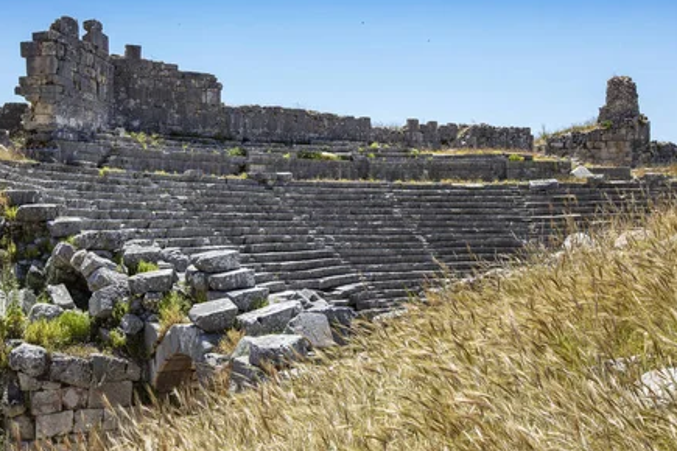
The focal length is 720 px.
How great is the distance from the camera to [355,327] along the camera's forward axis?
5.51 metres

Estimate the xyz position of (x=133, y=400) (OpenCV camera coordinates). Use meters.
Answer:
(-2.72, 2.32, 9.66)

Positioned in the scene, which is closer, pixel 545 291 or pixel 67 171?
pixel 545 291

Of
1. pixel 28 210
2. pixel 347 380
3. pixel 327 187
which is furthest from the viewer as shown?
pixel 327 187

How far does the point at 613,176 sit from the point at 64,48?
17625mm

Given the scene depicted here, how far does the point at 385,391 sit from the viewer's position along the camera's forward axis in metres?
3.73

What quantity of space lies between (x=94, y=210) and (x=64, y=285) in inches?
86.5

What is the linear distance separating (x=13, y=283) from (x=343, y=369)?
8.03m

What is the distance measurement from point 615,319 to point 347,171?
715 inches

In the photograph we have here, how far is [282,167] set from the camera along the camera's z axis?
66.4 feet

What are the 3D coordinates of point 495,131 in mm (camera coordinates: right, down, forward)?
(6879, -4127, 31596)

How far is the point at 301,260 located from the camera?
1421 cm

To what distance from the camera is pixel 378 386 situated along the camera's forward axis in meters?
3.80

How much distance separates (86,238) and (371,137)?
62.7ft

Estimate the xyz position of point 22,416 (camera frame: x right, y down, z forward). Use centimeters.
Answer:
(-383, 231, 881)

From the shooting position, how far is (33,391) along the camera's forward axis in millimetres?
8836

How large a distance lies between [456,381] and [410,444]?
1.47 ft

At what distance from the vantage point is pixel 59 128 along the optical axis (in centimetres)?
1665

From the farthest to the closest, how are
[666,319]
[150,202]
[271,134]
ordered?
1. [271,134]
2. [150,202]
3. [666,319]

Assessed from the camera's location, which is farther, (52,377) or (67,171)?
(67,171)

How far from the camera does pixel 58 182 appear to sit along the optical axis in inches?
546

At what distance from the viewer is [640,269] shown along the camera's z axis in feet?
14.1
